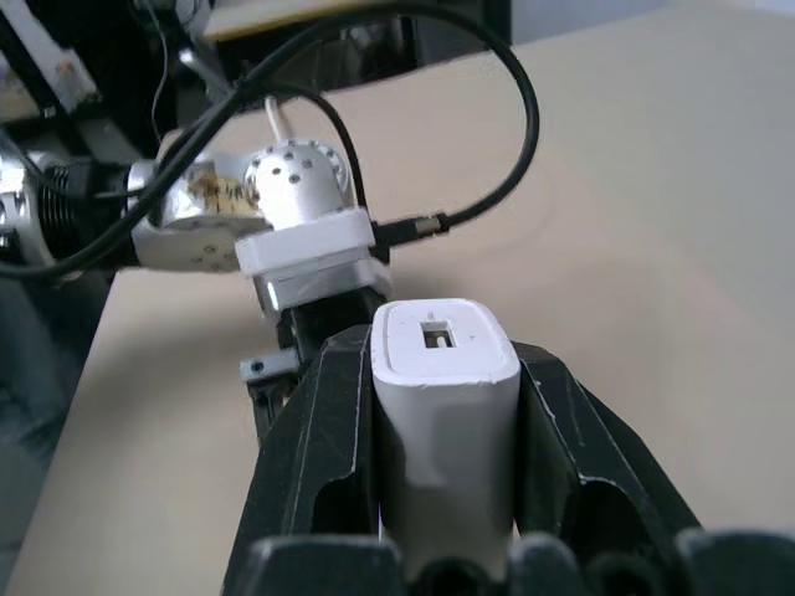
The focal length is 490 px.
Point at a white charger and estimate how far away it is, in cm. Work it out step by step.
Location: (442, 356)
Opposite edges: (379, 439), (513, 439)
Span in the image = 513 - 379 = 134 px
True span ≈ 1.9 cm
Distance = focal length · true span / span in the image = 490 · 1.9 / 134 = 6.9 cm
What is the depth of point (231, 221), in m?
0.252
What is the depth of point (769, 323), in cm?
26.8
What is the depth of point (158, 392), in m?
0.295
